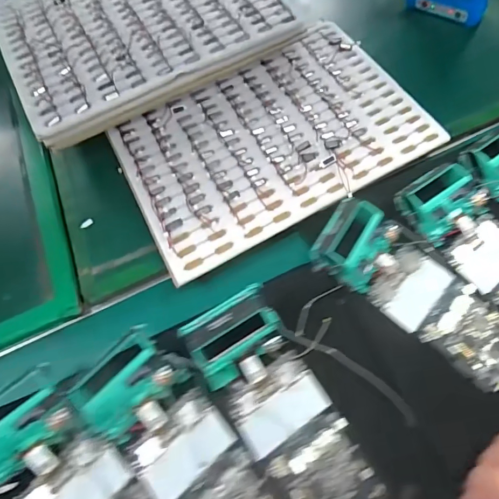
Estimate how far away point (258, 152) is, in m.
0.46
